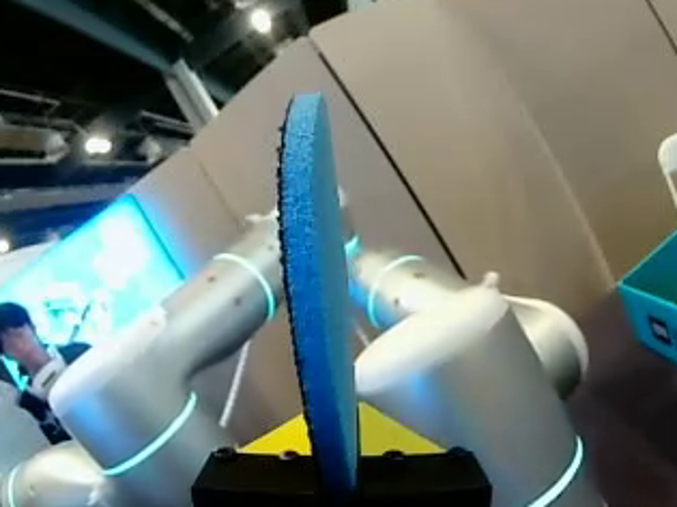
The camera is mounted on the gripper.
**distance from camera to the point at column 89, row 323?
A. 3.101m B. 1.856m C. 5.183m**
B. 1.856m

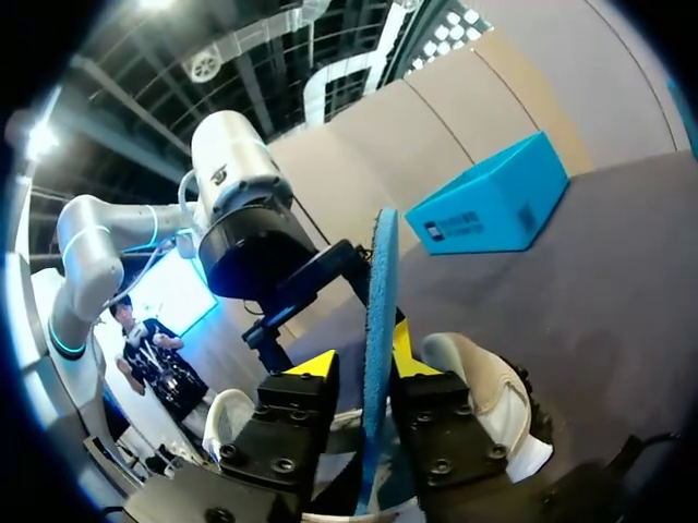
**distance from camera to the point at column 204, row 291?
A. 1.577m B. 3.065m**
A. 1.577m

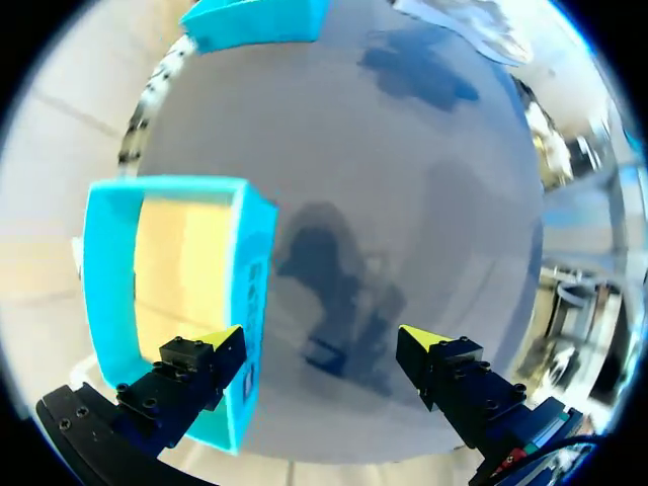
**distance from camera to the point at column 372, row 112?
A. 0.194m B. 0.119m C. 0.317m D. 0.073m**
C. 0.317m

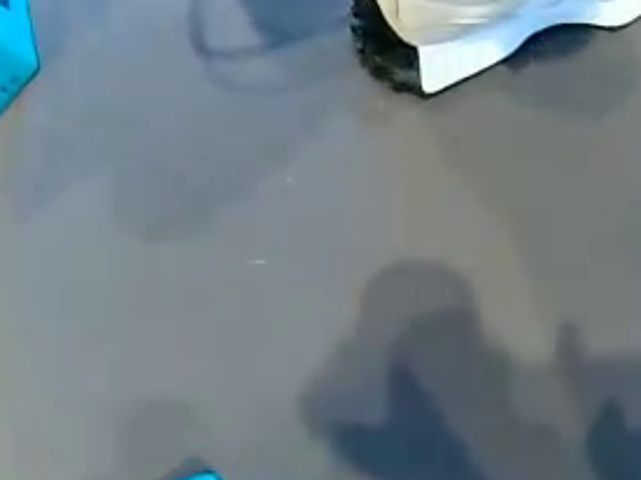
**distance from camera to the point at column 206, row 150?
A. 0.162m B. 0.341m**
B. 0.341m

